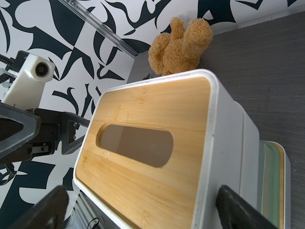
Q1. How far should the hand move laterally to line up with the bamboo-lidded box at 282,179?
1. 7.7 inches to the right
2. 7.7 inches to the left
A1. 1.

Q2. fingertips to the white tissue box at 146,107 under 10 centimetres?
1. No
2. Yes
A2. 2.

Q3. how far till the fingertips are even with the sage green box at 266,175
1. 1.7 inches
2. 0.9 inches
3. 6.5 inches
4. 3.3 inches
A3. 4.

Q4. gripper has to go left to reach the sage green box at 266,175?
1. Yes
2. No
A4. 2.

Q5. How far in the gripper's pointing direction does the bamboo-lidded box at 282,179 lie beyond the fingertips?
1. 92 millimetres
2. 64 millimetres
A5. 1.

